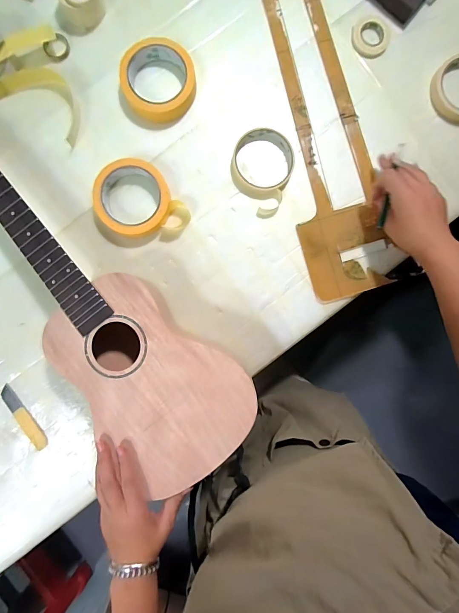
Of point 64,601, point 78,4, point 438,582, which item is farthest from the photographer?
point 64,601

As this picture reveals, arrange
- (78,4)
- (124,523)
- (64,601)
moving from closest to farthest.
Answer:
(124,523)
(78,4)
(64,601)

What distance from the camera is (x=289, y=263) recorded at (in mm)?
458

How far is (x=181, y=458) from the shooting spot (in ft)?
1.249

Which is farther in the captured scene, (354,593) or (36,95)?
(36,95)

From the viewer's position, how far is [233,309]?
45.5 cm

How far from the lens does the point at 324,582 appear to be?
0.590ft

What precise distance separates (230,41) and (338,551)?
0.582 metres

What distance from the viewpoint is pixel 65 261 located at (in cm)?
38.5

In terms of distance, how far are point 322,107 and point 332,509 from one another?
1.592ft

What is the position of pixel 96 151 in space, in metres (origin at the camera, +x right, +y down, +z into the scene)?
(-0.185, -0.215, 0.445)

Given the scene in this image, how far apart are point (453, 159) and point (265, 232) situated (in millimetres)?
304

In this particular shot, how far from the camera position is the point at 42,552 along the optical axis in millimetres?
1076

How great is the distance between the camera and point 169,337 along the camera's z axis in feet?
1.269

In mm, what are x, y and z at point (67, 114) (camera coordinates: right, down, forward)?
(-221, -262, 436)

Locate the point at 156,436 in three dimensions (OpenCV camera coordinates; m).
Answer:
(-0.087, 0.155, 0.382)

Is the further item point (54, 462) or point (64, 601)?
point (64, 601)

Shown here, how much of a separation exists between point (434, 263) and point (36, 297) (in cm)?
52.1

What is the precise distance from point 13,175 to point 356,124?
478 millimetres

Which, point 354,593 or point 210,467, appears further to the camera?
point 210,467

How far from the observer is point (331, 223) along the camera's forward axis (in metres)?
0.458

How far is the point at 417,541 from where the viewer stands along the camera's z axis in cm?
18.2

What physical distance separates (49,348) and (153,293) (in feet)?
0.473
